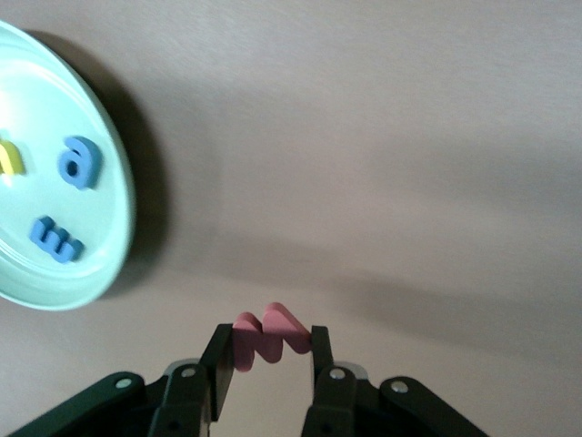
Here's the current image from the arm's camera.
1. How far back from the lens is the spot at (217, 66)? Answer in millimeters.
203 mm
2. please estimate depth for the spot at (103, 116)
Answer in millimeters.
200 mm
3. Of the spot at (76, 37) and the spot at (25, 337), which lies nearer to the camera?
the spot at (76, 37)
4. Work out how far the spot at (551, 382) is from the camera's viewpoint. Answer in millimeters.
218 mm
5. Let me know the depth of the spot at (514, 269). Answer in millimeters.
200 mm
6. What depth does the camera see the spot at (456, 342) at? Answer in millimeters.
224 mm
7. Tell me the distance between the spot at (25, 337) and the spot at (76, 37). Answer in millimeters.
273 mm
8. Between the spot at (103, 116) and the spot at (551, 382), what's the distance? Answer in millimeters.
314 mm
